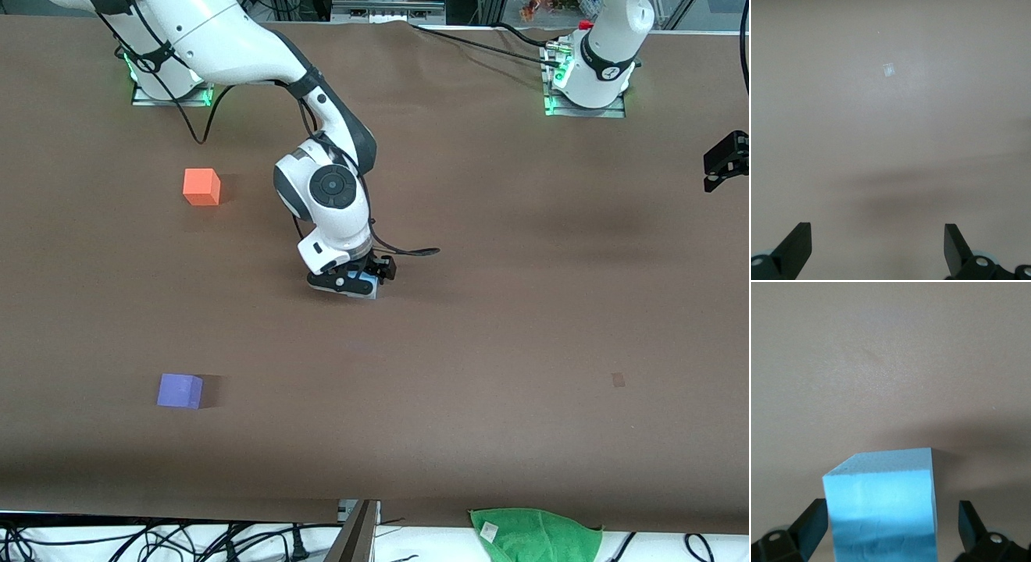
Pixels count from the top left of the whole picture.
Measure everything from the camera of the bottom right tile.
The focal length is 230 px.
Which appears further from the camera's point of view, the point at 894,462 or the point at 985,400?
the point at 985,400

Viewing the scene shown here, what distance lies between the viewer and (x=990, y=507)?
0.169m

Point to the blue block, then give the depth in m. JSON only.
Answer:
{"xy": [881, 509], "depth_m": 0.115}

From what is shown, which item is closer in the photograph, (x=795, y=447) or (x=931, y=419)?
(x=931, y=419)

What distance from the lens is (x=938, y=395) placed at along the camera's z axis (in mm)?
170

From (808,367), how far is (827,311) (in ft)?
0.151

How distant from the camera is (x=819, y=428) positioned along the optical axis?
189mm

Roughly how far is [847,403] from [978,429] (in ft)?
0.341

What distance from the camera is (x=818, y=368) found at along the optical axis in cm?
18.6

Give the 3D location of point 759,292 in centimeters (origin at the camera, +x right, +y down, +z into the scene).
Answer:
(-10.5, -10.4, 19.0)

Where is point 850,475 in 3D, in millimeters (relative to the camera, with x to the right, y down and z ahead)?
(-20, 27, 117)

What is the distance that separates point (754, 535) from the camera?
20.6 centimetres

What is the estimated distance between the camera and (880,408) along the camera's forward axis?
0.587ft

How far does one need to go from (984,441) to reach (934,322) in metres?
0.098

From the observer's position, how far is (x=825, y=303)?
18.1 centimetres

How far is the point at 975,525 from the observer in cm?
11.3

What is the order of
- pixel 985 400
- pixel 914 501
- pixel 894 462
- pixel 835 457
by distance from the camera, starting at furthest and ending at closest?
pixel 835 457, pixel 985 400, pixel 894 462, pixel 914 501
